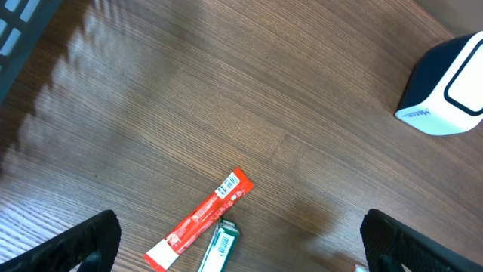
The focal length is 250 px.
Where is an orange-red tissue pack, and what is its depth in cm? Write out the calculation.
Location: (161, 255)
Opposite edges: (191, 212), (206, 228)
Size in pixels = √((206 - 191)² + (228 - 212)²) = 22 px
Real size ≈ 2.7 cm
Depth = focal length × real size / size in pixels = 250 × 2.7 / 22 = 30.7 cm
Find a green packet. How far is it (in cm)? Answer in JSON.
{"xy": [225, 235], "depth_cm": 28.1}
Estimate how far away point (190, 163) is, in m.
0.308
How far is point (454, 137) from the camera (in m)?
0.400
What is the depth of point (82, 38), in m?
0.281
